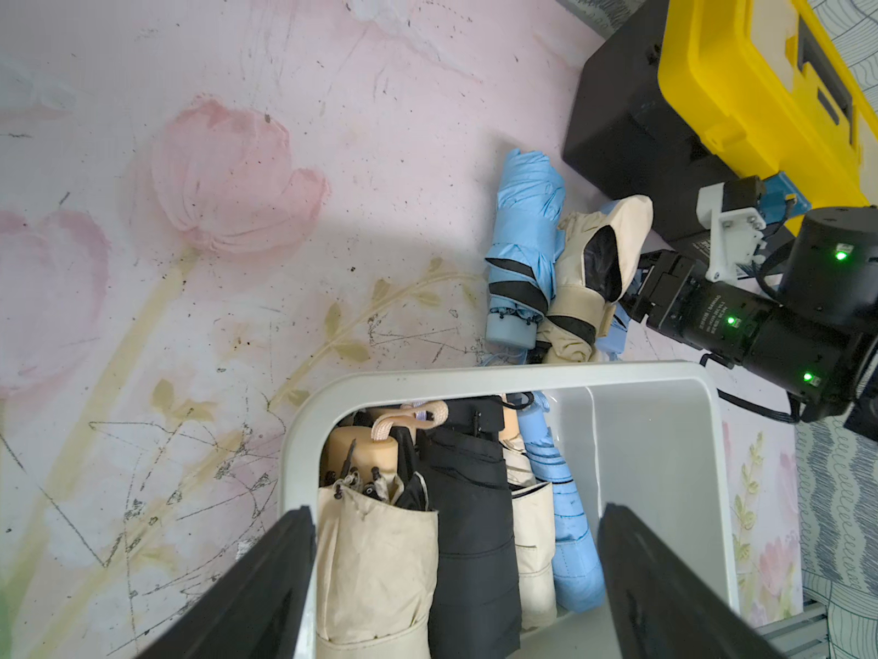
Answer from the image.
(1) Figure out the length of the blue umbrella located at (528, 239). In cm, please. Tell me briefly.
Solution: Estimated 17 centimeters.
